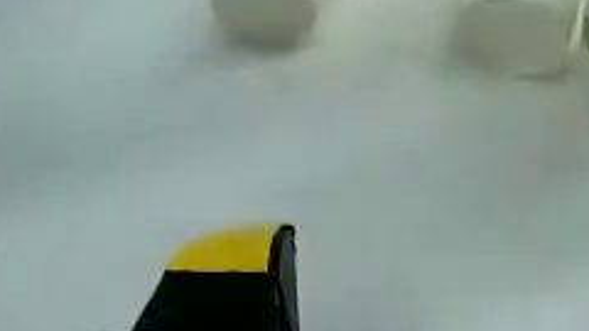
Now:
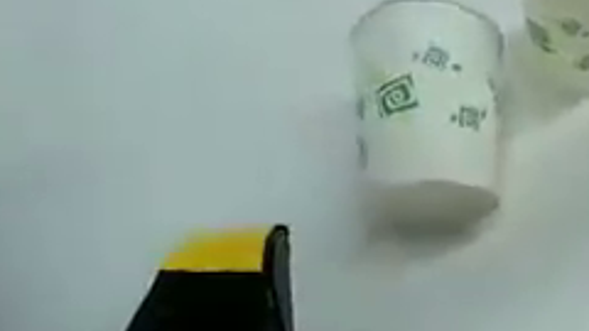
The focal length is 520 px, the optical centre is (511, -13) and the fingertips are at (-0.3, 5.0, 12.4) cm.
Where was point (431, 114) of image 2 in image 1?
out of view
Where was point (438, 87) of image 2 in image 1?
out of view
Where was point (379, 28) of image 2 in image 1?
out of view
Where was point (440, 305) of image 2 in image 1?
[256, 98]
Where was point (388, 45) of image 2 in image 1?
out of view
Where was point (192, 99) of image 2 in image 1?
out of view
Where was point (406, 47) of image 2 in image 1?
out of view
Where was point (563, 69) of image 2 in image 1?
out of view
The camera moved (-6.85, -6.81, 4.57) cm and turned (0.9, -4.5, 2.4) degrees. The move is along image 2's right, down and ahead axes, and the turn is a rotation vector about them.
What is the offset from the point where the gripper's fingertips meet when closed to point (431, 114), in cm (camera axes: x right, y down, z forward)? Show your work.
Same point in image 1: out of view, so can't triangulate
Depth ≈ 18.8 cm
Right of the camera ≈ -3.0 cm
Down from the camera ≈ 4.7 cm
Offset = (right, down, depth) - fingertips = (-3.0, 4.7, 18.8) - (-0.3, 5.0, 12.4) = (-2.7, -0.3, 6.4) cm
Would closing now pinch that exact spot? no
